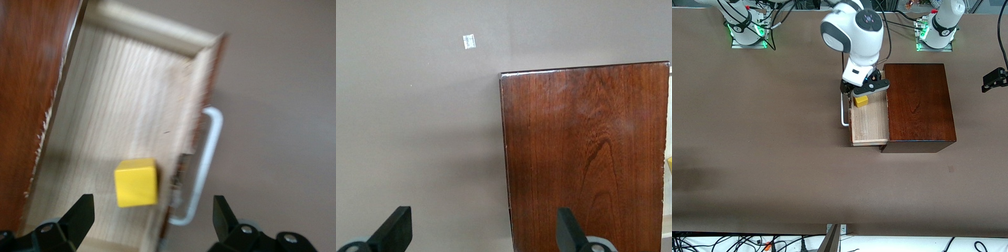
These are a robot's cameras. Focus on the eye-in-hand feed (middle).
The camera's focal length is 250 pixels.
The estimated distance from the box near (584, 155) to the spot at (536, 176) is 8 centimeters.
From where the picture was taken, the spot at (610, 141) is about 39 centimeters away.
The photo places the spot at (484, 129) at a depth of 58 centimeters.
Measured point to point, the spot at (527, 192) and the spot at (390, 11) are 47 centimeters apart.
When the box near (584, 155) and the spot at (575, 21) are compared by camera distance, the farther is the spot at (575, 21).
